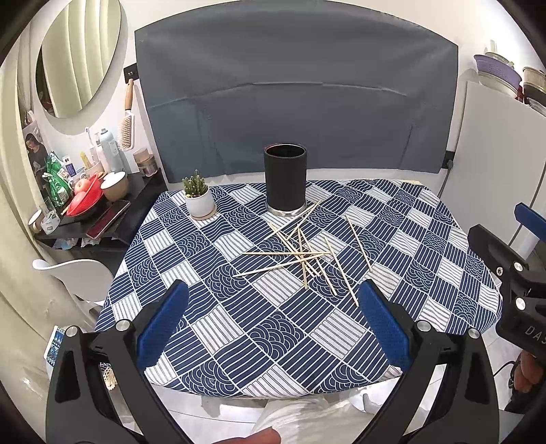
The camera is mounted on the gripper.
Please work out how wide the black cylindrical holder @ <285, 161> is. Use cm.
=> 10.0 cm
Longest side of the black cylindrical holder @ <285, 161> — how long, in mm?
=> 192 mm
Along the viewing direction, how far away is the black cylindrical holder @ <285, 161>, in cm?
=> 45.9 cm
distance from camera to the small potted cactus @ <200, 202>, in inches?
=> 20.5 in
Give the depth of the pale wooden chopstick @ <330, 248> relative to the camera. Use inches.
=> 17.9 in
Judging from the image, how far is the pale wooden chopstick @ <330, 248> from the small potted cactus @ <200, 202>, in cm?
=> 34.2 cm
